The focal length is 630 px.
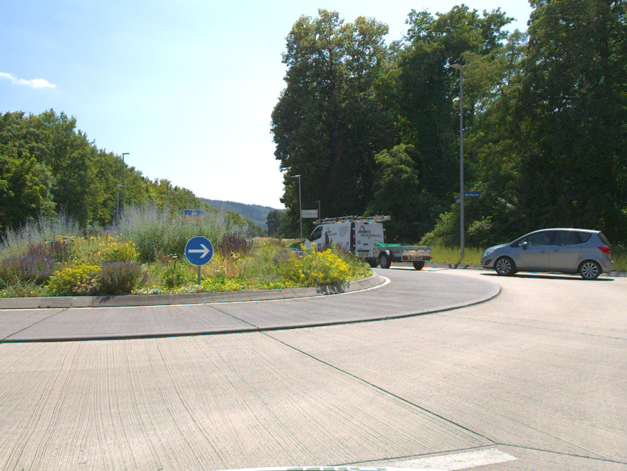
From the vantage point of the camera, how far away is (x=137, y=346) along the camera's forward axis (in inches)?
318

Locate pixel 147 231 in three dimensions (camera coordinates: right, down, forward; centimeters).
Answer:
(-424, -9, 1615)

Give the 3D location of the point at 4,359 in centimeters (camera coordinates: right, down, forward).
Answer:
(-357, 136, 727)

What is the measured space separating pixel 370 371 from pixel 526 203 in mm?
34973

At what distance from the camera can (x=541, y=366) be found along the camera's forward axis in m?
7.06

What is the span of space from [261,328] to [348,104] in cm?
5031

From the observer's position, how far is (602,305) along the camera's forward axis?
496 inches

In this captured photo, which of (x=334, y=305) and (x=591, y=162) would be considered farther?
(x=591, y=162)

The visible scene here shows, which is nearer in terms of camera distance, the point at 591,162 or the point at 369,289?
the point at 369,289

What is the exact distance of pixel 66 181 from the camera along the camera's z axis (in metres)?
70.3

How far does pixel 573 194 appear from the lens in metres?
35.3

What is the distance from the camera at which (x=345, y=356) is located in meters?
7.50

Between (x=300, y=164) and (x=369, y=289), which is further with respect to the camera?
(x=300, y=164)

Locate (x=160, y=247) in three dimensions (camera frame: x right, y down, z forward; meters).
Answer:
(-4.00, 0.30, 16.49)

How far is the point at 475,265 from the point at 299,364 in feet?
70.3

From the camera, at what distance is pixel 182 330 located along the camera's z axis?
8.82 meters

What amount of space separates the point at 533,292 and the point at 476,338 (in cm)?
682

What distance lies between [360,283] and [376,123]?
45178 millimetres

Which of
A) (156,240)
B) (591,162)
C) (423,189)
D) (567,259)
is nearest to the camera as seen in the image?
(156,240)

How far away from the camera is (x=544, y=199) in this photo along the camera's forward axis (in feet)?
127

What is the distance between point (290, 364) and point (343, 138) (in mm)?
58908

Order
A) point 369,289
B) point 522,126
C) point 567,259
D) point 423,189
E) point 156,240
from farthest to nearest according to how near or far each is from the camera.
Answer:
point 423,189 → point 522,126 → point 567,259 → point 156,240 → point 369,289

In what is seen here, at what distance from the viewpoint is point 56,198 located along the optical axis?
73.6 meters
